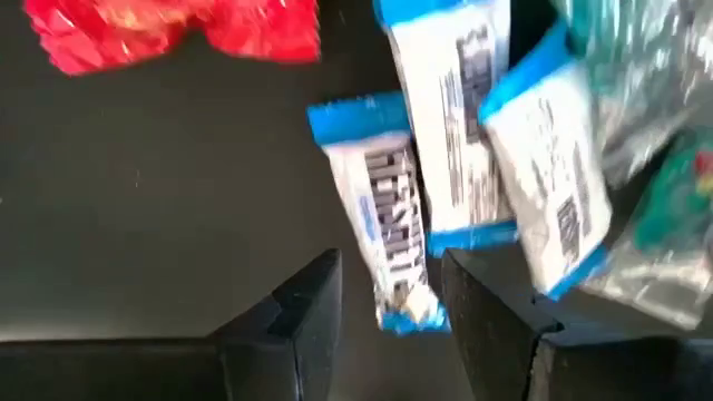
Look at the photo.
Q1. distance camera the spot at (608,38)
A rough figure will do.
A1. Roughly 9 cm from the viewpoint.

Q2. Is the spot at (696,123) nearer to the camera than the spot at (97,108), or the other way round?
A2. It looks like the spot at (696,123) is nearer.

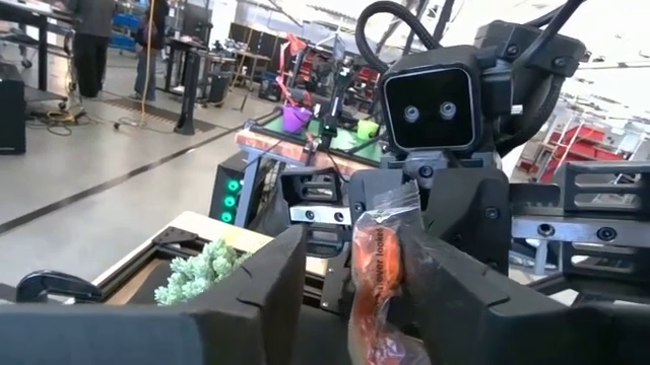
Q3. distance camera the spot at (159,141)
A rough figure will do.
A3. Roughly 361 cm from the viewpoint.

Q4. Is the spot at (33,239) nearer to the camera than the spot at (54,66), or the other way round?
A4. It looks like the spot at (33,239) is nearer.

